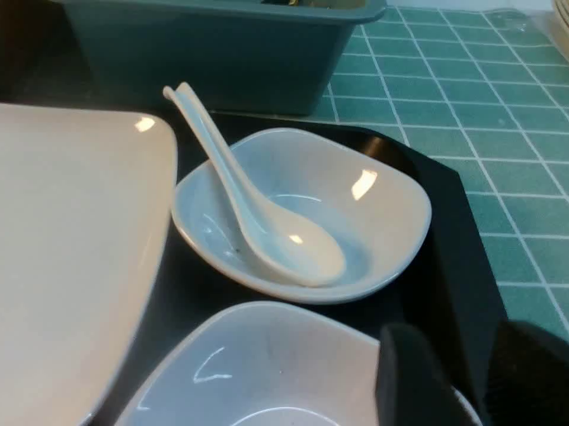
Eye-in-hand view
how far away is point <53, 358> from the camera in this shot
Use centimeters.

It's 22.5 centimeters away.

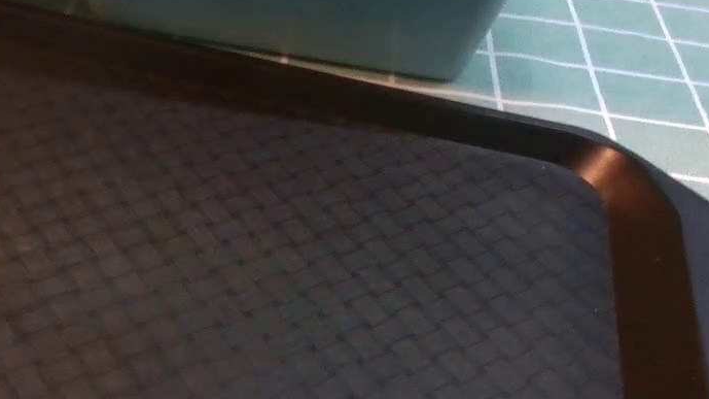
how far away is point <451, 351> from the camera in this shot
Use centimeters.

It's 28.4 centimeters away.

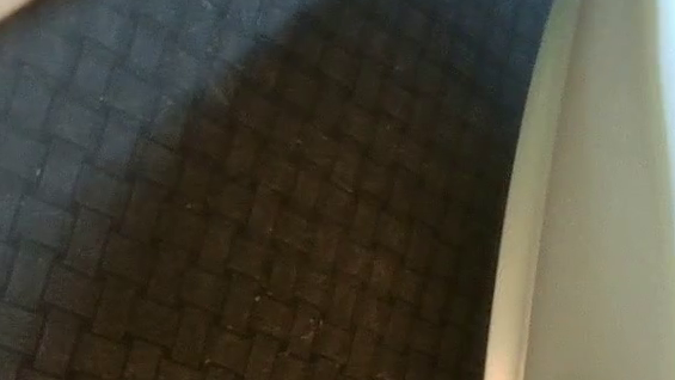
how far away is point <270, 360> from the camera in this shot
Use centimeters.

It's 24.5 centimeters away.

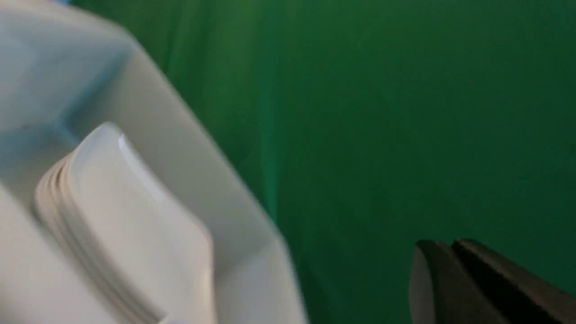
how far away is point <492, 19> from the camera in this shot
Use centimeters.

It's 61.4 centimeters away.

